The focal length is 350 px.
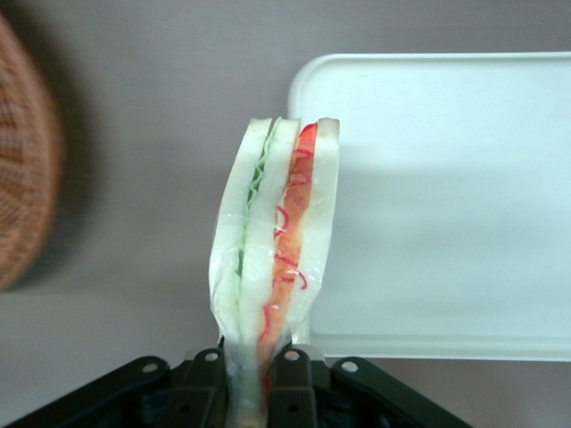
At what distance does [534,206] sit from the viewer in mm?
289

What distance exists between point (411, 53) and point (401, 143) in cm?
6.6

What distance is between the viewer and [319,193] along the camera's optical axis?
0.469 feet

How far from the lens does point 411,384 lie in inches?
13.90

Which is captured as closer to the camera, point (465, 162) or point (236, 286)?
point (236, 286)

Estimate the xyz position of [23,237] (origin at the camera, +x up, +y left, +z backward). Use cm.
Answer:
(-1.4, 19.6, -25.5)

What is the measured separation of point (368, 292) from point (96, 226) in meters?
0.255

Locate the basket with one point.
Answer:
[22, 178]

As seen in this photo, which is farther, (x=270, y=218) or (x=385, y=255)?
(x=385, y=255)

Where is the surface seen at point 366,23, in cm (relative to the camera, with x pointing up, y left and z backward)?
(14.5, -5.8, -25.5)

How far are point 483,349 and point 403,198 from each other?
176 millimetres

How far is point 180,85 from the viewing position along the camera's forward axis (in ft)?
0.895

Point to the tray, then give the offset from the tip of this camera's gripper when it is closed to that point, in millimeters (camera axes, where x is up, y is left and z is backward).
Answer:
[463, 178], offset (85, -157, -122)

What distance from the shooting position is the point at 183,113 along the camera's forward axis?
279 mm

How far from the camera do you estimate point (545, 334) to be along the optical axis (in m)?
0.327

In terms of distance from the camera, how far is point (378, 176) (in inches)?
11.35

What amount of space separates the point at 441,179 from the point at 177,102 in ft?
0.737

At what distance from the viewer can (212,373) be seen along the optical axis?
0.353ft

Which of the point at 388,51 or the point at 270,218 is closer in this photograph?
the point at 270,218
